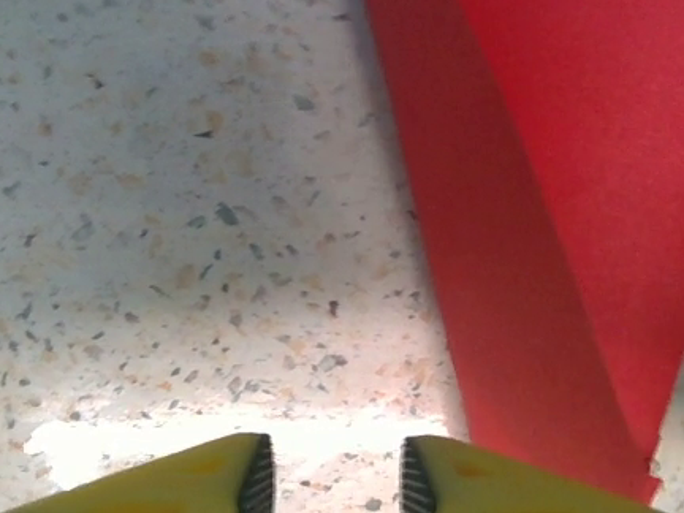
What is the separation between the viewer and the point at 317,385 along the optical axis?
5.23 inches

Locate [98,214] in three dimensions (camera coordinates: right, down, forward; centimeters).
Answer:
(-4.6, -0.8, 11.6)

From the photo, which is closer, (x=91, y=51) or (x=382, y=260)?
(x=91, y=51)

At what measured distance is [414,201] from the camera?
12.6 centimetres

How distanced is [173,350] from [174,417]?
0.048 ft

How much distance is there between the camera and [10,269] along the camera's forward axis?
11.5 cm

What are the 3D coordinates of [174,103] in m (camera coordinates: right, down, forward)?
(-0.031, -0.029, 0.114)

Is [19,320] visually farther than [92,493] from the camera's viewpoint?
Yes

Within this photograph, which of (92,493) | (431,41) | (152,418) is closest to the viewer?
(92,493)

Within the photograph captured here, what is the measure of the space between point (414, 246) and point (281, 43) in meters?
0.049

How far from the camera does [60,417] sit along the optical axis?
123 millimetres

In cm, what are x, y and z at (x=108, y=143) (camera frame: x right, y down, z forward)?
(-4.4, -2.1, 11.3)

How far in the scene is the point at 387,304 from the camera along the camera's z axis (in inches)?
5.20

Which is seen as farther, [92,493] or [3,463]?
[3,463]

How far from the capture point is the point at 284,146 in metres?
0.120

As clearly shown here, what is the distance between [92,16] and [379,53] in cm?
5.3

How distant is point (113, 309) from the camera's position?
120mm

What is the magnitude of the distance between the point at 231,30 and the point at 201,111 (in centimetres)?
1.6

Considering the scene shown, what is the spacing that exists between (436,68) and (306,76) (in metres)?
0.026

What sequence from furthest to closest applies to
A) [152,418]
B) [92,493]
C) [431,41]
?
[152,418] > [431,41] > [92,493]

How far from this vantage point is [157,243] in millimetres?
119

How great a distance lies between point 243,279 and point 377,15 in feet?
0.187

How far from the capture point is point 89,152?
0.113 m
